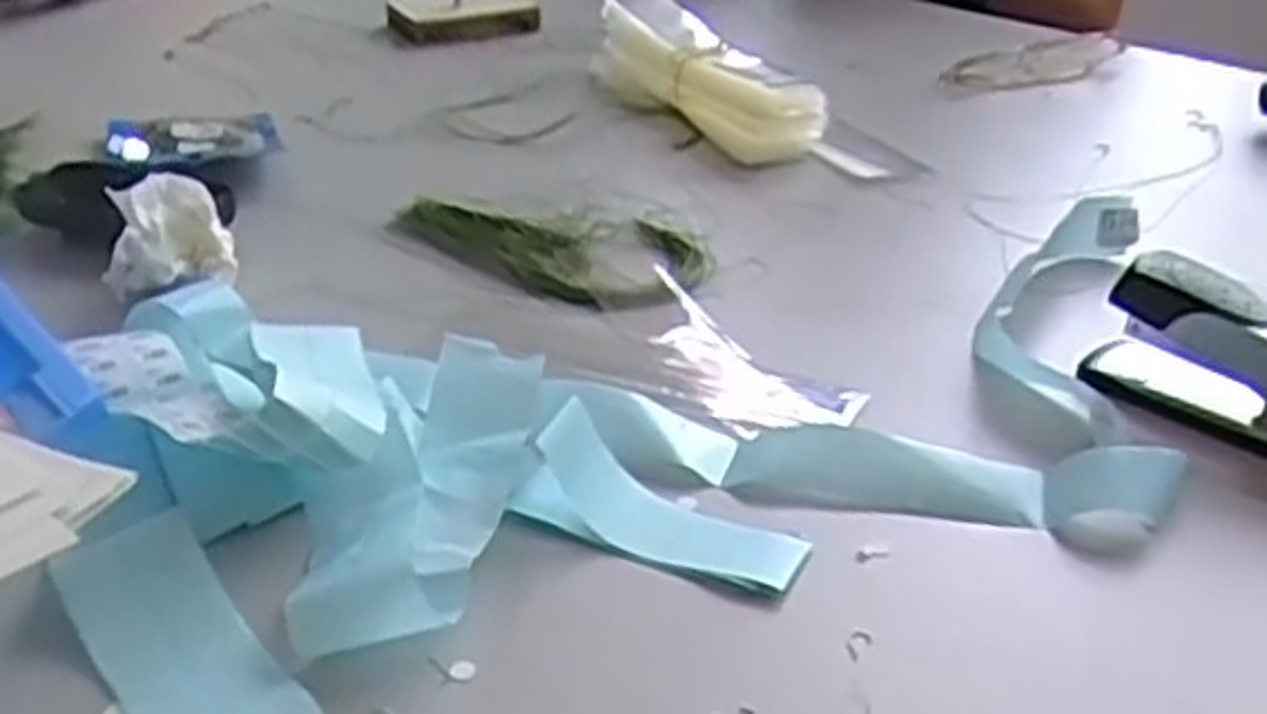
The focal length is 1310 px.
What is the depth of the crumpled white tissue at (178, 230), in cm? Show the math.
Opposite edges: (105, 271), (238, 270)
True span ≈ 6.0 cm
Span in the image = √((238 - 105)² + (271 - 270)²) = 133 px
Depth = focal length · true span / span in the image = 1310 · 6.0 / 133 = 59.1 cm
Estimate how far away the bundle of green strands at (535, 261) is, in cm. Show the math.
Opposite edges: (395, 225), (709, 248)
True span ≈ 16.2 cm
Span in the image = √((709 - 395)² + (248 - 225)²) = 315 px
Depth = focal length · true span / span in the image = 1310 · 16.2 / 315 = 67.4 cm
